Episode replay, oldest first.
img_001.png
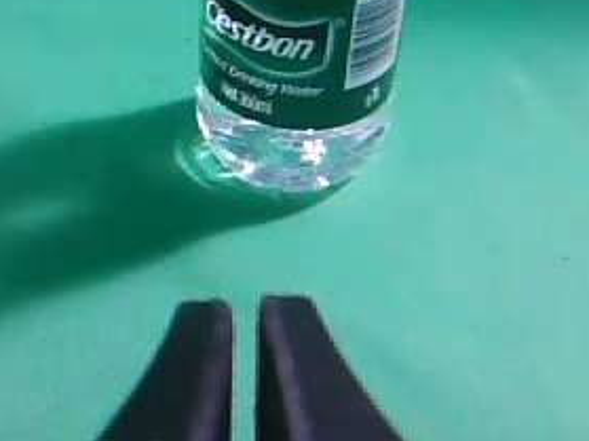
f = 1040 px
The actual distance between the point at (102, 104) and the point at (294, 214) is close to 8.0 cm.
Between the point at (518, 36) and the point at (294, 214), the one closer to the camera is the point at (294, 214).
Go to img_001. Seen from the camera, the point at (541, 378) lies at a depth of 27.8 cm.
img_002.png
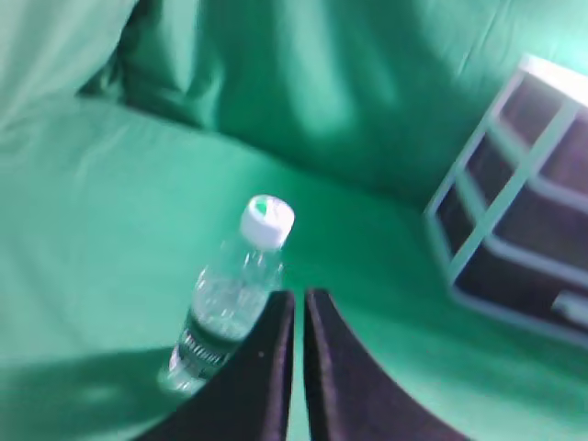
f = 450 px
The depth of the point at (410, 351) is 47.1 cm.
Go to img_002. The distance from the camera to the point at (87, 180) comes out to 53.9 cm.
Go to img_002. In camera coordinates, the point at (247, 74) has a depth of 67.8 cm.
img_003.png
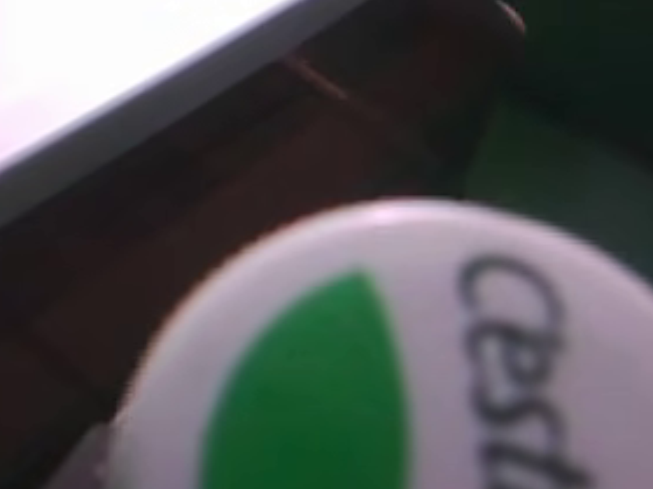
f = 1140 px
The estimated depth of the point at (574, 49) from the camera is 43.4 cm.
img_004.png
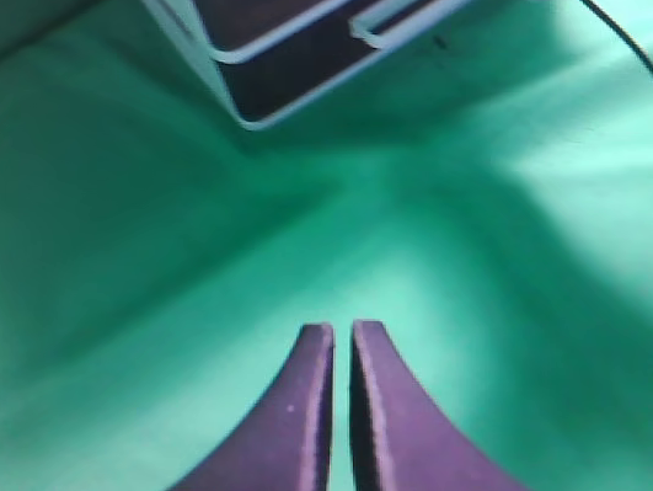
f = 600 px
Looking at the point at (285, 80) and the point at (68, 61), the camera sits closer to the point at (285, 80).
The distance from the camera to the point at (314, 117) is 52.7 cm.
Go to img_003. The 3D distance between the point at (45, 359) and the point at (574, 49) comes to 23.8 cm.
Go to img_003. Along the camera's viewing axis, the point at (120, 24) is 24.0 cm out.
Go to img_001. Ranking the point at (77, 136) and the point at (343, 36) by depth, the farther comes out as the point at (77, 136).
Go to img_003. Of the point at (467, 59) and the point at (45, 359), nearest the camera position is the point at (45, 359).
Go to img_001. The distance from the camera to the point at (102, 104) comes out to 34.3 cm.
